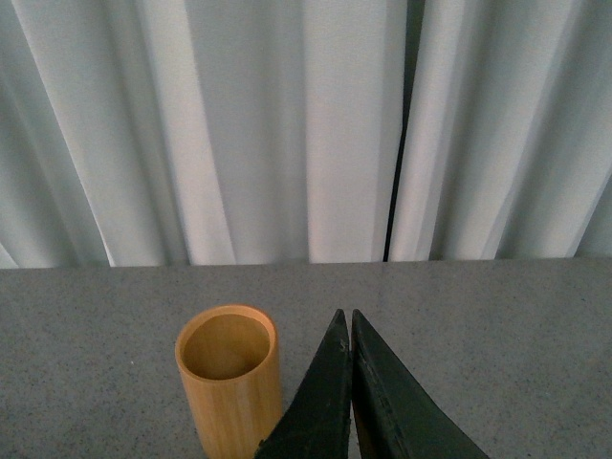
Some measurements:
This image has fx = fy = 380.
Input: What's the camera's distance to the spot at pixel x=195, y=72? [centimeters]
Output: 42.6 centimeters, roughly.
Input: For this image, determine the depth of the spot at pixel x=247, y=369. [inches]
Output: Depth: 14.7 inches.
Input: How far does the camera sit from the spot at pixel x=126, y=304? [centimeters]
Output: About 52.7 centimeters from the camera.
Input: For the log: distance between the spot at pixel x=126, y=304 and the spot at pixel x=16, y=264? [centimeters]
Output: It comes to 22.2 centimeters.
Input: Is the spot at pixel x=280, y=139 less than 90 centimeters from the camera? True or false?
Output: True
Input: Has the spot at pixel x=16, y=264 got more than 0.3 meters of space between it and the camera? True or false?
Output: True
